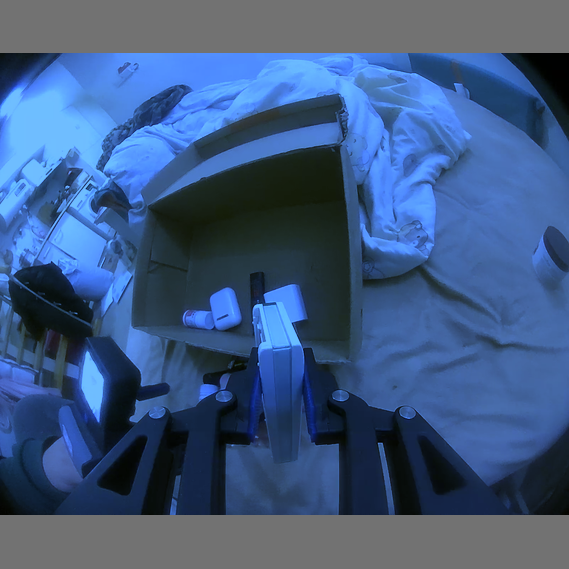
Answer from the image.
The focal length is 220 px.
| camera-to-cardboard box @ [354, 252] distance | 6.0 inches. |
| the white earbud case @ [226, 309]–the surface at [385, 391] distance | 8.8 inches. |
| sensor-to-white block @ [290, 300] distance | 9.8 inches. |
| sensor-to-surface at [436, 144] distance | 10.2 inches. |
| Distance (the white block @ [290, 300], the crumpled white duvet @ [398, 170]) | 10.4 inches. |
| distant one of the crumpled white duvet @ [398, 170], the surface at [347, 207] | The crumpled white duvet @ [398, 170]. |
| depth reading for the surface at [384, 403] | 7.2 inches. |
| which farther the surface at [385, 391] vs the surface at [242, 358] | The surface at [242, 358]. |
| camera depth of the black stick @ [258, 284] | 11.3 inches. |
